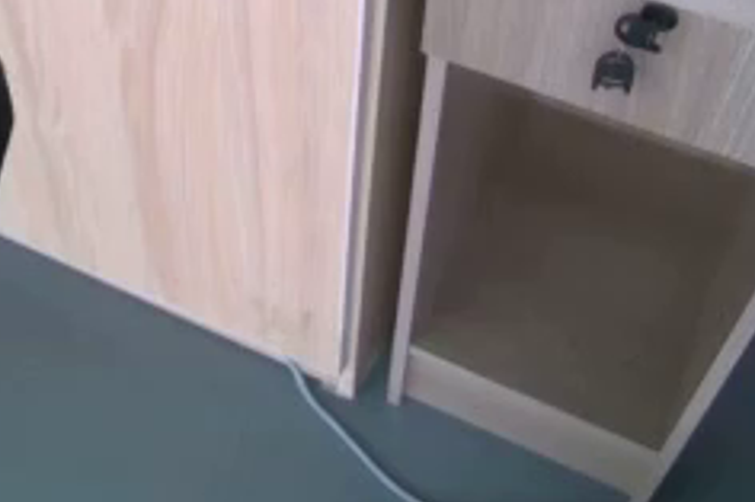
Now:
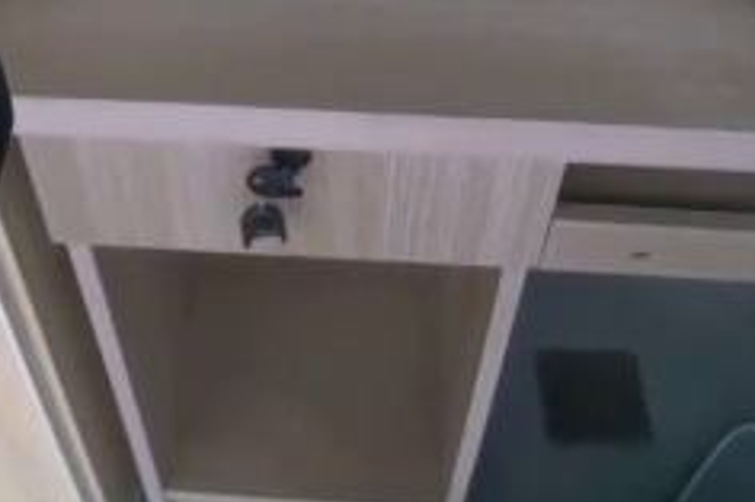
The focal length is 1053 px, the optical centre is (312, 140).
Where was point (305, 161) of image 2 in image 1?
[670, 24]
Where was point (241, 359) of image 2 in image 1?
[509, 262]
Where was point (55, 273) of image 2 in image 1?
[406, 84]
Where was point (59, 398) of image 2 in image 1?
[366, 206]
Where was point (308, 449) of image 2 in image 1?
[548, 357]
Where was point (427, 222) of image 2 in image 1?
out of view
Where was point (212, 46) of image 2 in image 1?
out of view
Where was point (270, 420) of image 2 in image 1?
[520, 321]
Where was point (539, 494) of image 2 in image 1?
[754, 487]
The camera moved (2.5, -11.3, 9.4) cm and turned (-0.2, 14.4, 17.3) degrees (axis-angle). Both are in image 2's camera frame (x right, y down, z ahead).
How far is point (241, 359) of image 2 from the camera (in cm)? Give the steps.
Match in image 1: (509, 262)
Lens distortion: small
Corrected for the turn = (509, 262) rotated by (0.2, -14.4, -17.3) degrees = (272, 233)
Parallax in y = 233 - 359 = -126 px
Pixels from centre = 233 - 140 = 93 px
Depth = (focal length · move down - pixels from centre · move ahead) / parallax = (1053 · (-11.3) - 93 · 9.4) / (-126) = (-11898.9 - 874.2) / (-126) = -12773.1 / (-126) = 101.4 cm
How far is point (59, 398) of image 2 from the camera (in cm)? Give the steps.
Match in image 1: (366, 206)
Lens distortion: small
Corrected for the turn = (366, 206) rotated by (0.2, -14.4, -17.3) degrees = (120, 224)
Parallax in y = 224 - 398 = -174 px
Pixels from centre = 224 - 140 = 84 px
Depth = (focal length · move down - pixels from centre · move ahead) / parallax = (1053 · (-11.3) - 84 · 9.4) / (-174) = (-11898.9 - 789.6) / (-174) = -12688.5 / (-174) = 72.9 cm
